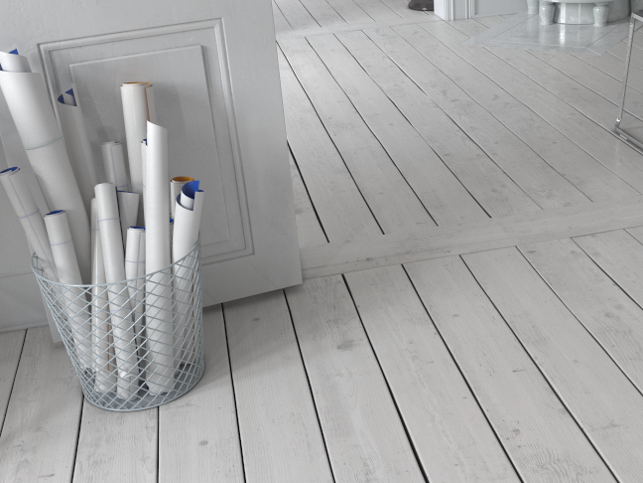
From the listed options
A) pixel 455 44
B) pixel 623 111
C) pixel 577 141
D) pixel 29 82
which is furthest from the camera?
pixel 455 44

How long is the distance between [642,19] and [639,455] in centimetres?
191

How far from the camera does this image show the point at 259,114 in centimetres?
221

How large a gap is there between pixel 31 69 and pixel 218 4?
448 mm

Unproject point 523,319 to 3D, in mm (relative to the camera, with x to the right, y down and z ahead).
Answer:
(513, 198, 2216)

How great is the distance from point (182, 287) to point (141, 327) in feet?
0.43

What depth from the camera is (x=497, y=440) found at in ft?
5.93

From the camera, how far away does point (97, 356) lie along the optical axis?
1.94m

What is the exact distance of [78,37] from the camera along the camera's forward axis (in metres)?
2.00

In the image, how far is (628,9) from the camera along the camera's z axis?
504 cm

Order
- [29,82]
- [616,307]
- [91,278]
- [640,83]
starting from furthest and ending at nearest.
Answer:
[640,83] → [616,307] → [91,278] → [29,82]

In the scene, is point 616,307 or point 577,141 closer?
point 616,307

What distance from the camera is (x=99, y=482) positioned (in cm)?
181

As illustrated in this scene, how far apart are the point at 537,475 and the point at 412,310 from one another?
0.68m

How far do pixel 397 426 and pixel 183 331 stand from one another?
20.5 inches

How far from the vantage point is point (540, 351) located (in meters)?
2.08

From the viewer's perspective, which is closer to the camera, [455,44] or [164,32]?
[164,32]

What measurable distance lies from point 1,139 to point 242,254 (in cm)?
66

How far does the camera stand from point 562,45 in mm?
4606

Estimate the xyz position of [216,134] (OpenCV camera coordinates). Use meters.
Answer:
(-0.26, -0.27, 2.20)

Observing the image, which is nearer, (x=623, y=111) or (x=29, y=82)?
(x=29, y=82)

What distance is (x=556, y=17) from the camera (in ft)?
16.6

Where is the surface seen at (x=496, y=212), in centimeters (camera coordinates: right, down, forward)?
(56, -9, 281)
